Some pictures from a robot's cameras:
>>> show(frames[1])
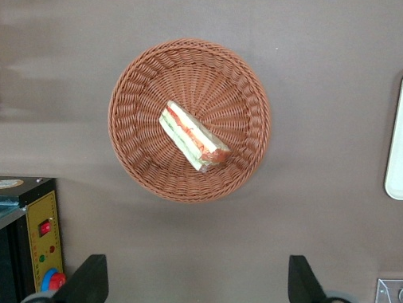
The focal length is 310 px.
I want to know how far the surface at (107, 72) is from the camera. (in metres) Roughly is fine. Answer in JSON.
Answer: {"value_m": 0.61}
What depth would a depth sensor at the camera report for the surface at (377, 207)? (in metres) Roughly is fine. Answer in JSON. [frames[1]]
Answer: {"value_m": 0.61}
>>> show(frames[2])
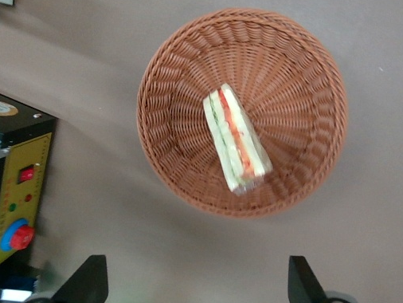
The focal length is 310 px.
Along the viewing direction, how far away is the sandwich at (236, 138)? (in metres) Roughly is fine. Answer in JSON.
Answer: {"value_m": 0.40}
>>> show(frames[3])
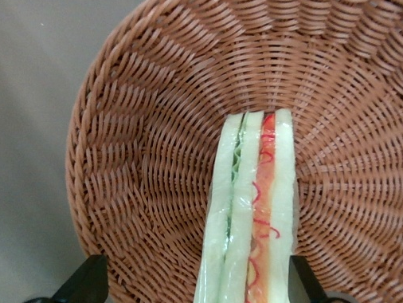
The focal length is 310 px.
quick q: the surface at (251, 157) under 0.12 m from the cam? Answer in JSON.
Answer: {"value": false}
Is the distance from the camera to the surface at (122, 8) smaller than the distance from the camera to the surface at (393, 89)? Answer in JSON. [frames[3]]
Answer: {"value": false}
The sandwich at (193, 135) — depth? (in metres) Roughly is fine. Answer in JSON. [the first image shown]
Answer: {"value_m": 0.52}
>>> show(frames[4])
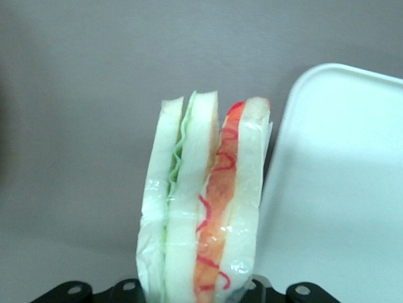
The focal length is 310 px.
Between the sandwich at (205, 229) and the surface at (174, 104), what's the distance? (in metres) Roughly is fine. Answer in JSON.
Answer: {"value_m": 0.08}
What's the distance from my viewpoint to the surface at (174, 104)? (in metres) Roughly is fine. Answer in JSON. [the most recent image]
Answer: {"value_m": 0.17}
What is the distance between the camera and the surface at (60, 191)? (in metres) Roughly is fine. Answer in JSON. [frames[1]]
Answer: {"value_m": 0.66}
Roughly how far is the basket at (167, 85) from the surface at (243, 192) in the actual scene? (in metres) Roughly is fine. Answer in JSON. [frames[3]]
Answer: {"value_m": 0.11}
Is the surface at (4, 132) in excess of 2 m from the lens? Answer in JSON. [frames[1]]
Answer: {"value": false}
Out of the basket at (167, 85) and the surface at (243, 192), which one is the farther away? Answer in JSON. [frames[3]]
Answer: {"value": "basket at (167, 85)"}
